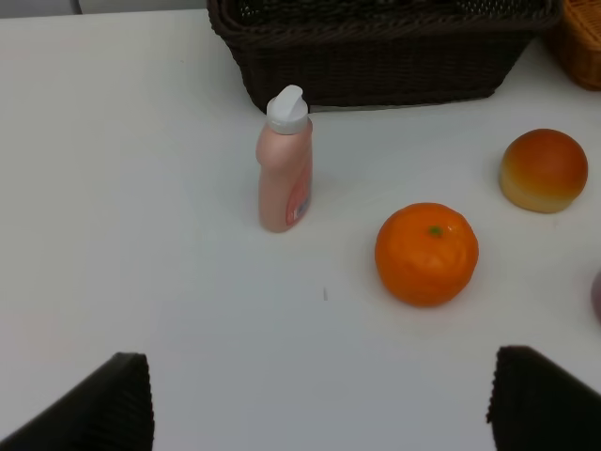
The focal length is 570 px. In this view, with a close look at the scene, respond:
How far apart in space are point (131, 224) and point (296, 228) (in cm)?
13.0

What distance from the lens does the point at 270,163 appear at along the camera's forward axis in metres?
0.40

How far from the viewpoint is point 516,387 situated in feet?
0.33

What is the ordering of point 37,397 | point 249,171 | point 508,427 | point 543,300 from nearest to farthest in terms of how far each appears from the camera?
point 508,427, point 37,397, point 543,300, point 249,171

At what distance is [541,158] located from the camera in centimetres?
44.8

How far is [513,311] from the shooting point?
41.5cm

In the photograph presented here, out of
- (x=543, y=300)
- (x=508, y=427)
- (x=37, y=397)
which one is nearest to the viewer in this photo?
(x=508, y=427)

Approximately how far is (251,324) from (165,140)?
0.645 ft

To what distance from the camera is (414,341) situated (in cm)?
39.9

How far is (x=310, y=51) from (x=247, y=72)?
2.39 inches

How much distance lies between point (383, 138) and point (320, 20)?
0.548 ft

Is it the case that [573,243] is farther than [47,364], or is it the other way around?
[573,243]

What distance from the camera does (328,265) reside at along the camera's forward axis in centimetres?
43.5

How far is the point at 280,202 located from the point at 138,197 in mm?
125

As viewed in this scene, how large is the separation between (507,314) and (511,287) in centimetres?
2.4

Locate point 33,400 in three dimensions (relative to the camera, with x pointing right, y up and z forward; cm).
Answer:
(-16.9, -11.3, 36.8)

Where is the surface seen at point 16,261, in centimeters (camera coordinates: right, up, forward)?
(-21.1, -2.9, 43.0)

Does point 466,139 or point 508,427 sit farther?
point 466,139

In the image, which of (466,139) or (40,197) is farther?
(466,139)

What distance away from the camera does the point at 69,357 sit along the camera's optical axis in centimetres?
38.6

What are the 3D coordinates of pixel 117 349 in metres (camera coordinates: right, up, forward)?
(-0.123, -0.086, 0.390)

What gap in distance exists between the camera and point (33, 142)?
0.50 m

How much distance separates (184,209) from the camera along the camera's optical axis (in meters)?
0.46
